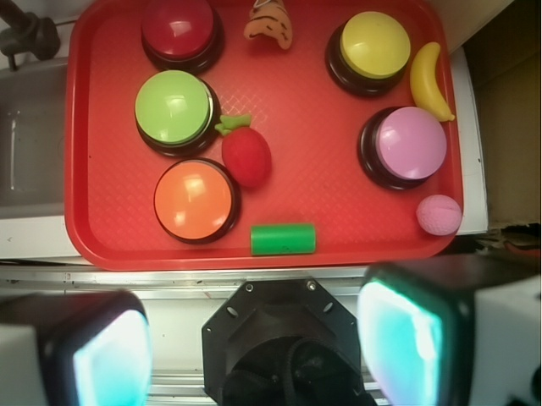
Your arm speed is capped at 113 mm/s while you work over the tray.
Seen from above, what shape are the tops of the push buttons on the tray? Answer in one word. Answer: Round
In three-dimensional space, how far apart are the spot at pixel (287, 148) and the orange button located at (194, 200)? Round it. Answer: 11 centimeters
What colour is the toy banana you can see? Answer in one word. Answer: Yellow
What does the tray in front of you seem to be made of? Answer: The tray seems to be made of plastic.
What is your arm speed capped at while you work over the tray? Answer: My arm speed is capped at 113 mm/s.
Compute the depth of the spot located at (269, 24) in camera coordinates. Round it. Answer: 26 centimeters
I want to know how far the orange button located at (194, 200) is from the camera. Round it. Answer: 26 centimeters
